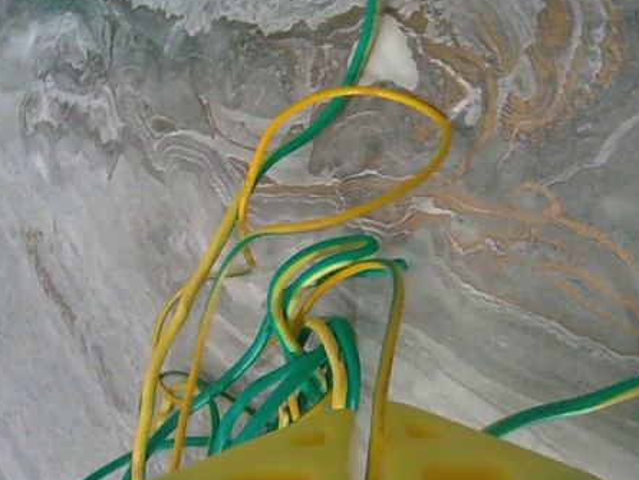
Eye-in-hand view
Identify whichever of the spot at column 73, row 229 and the spot at column 173, row 99 lies farther from the camera. Reply in plain English. Probably the spot at column 73, row 229.
Report the point-to-point distance between the spot at column 328, row 36 and the spot at column 173, row 99. Reply in plain English. 7.2 centimeters
In terms of distance from the camera, by what margin does the spot at column 237, row 12 exceed the spot at column 592, row 79? Reply in plain English. Something like 6.9 centimeters.
